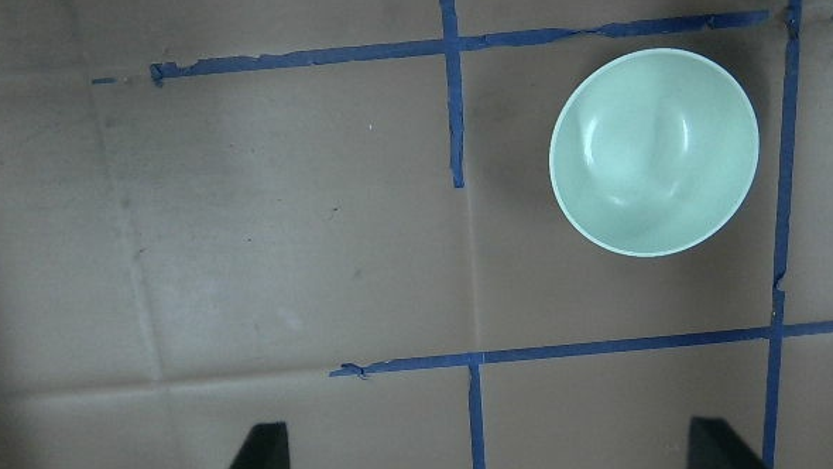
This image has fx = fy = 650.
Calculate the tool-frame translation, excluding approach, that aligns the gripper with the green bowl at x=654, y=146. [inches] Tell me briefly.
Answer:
Shift 5.6 in to the right and 2.6 in up.
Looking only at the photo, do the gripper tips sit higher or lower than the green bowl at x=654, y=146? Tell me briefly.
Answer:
In the photo, the gripper tips appear lower than the green bowl at x=654, y=146.
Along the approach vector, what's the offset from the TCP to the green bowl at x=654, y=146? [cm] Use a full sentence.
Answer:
Projected onto the approach axis, the distance from the fingertips to the green bowl at x=654, y=146 comes to 31.4 cm.
